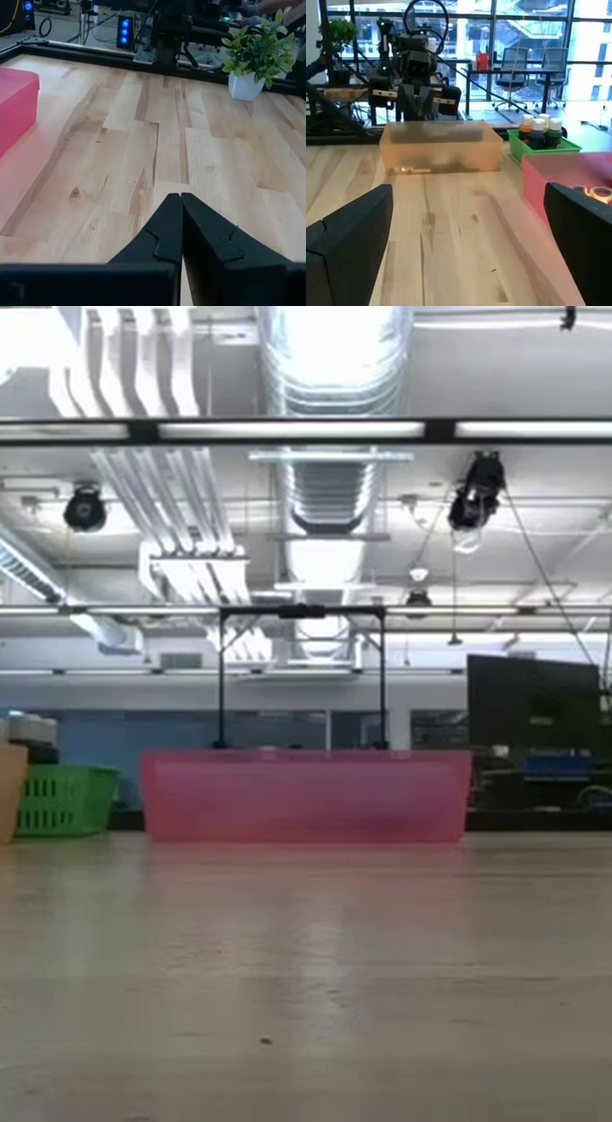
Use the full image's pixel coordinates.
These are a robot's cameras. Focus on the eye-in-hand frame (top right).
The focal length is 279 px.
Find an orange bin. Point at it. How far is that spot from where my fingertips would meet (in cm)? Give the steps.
Where the fingertips would meet: pixel (475, 198), depth ~ 10.9 cm
Orange bin: pixel (442, 149), depth ~ 55.5 cm
Ahead = object depth - fingertip depth = 55.5 - 10.9 = 44.6 cm
Right of the fingertips ~ -2.2 cm
Down from the fingertips ~ -2.2 cm
Straight-line distance = sqrt(ahead**2 + right**2 + down**2) = sqrt(44.6**2 + (-2.2)**2 + (-2.2)**2) = 44.7 cm
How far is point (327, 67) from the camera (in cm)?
177.7
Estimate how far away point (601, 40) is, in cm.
460.0
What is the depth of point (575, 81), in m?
4.885
